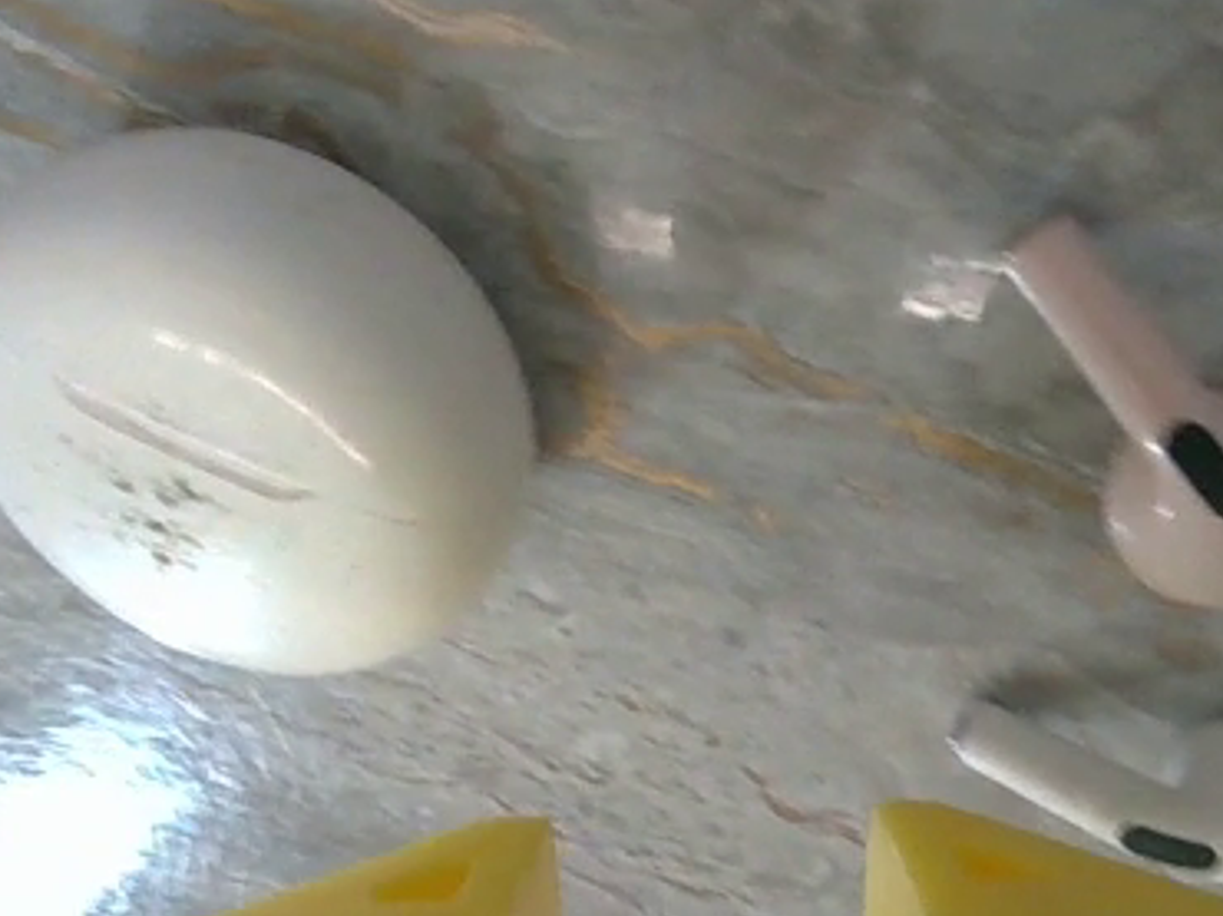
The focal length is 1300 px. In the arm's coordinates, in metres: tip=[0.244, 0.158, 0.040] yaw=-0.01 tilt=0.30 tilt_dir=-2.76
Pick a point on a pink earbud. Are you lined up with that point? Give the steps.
Pink earbud: pixel (1194, 464)
Spot straight below the gripper: (799, 598)
Offset right in the image ≈ 0.031 m
Offset up in the image ≈ 0.022 m
Image right, in the arm's axes = (cos(yaw), sin(yaw)) = (cos(-0.01), sin(-0.01)) = (1.000, -0.010)
Image up, in the arm's axes = (-sin(yaw), cos(yaw)) = (0.010, 1.000)
Move = offset right × image right + offset up × image up = 0.031 × (1.000, -0.010) + 0.022 × (0.010, 1.000) = (0.031, 0.022) m
Goal = tip + move = (0.244, 0.158) + (0.031, 0.022) = (0.275, 0.180) m
Length of the move = √(0.031² + 0.022²) = 0.038 m
Lined up (within 0.02 m)? 0.038 ≥ 0.02, so no
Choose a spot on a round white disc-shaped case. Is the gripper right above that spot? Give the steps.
Round white disc-shaped case: pixel (239, 395)
Spot straight below the gripper: (799, 598)
Offset right in the image ≈ -0.037 m
Offset up in the image ≈ 0.031 m
Image right, in the arm's axes = (cos(yaw), sin(yaw)) = (cos(-0.01), sin(-0.01)) = (1.000, -0.010)
Image up, in the arm's axes = (-sin(yaw), cos(yaw)) = (0.010, 1.000)
Move = offset right × image right + offset up × image up = -0.037 × (1.000, -0.010) + 0.031 × (0.010, 1.000) = (-0.037, 0.031) m
Goal = tip + move = (0.244, 0.158) + (-0.037, 0.031) = (0.207, 0.189) m
Length of the move = √((-0.037)² + 0.031²) = 0.048 m
Lined up (within 0.02 m)? 0.048 ≥ 0.02, so no
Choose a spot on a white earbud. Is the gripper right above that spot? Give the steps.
White earbud: pixel (1175, 808)
Spot straight below the gripper: (799, 598)
Offset right in the image ≈ 0.034 m
Offset up in the image ≈ -0.008 m
Image right, in the arm's axes = (cos(yaw), sin(yaw)) = (cos(-0.01), sin(-0.01)) = (1.000, -0.010)
Image up, in the arm's axes = (-sin(yaw), cos(yaw)) = (0.010, 1.000)
Move = offset right × image right + offset up × image up = 0.034 × (1.000, -0.010) + (-0.008) × (0.010, 1.000) = (0.034, -0.008) m
Goal = tip + move = (0.244, 0.158) + (0.034, -0.008) = (0.278, 0.150) m
Length of the move = √(0.034² + (-0.008)²) = 0.035 m
Lined up (within 0.02 m)? 0.035 ≥ 0.02, so no
